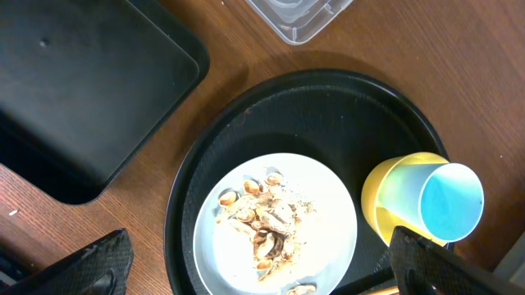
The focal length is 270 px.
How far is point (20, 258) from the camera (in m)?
0.254
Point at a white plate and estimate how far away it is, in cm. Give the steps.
Location: (223, 252)
Endpoints: (196, 223), (356, 223)
Apparent span = 356 - 196 = 160 px
True span ~ 18.6 cm
Distance = focal length * true span / apparent span = 270 * 18.6 / 160 = 31.4 cm
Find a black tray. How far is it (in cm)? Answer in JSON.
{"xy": [104, 62], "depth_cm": 26.0}
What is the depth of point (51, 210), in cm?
25.8
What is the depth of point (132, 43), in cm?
26.5
